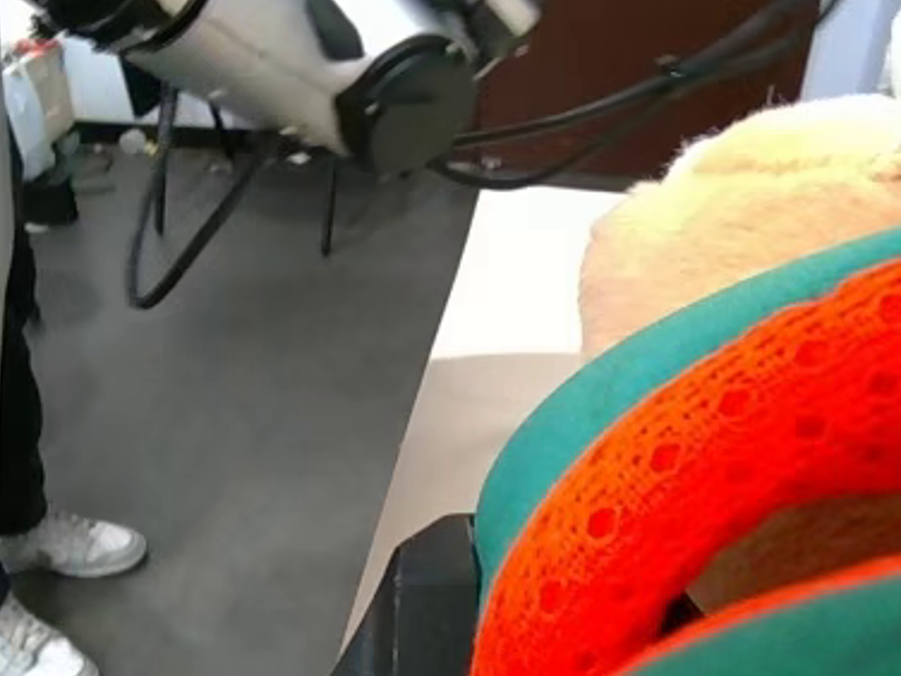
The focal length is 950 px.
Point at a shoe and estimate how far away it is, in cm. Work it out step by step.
Position in the image: (70, 545)
Endpoints: (67, 576), (72, 514)
Size in the image = sqrt((72 - 67)^2 + (576 - 514)^2) = 62 px
Real size ≈ 8.1 cm
Depth = focal length * real size / size in the image = 950 * 8.1 / 62 = 124.1 cm
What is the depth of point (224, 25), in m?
0.306
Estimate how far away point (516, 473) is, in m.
0.071
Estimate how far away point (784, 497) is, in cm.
6.0
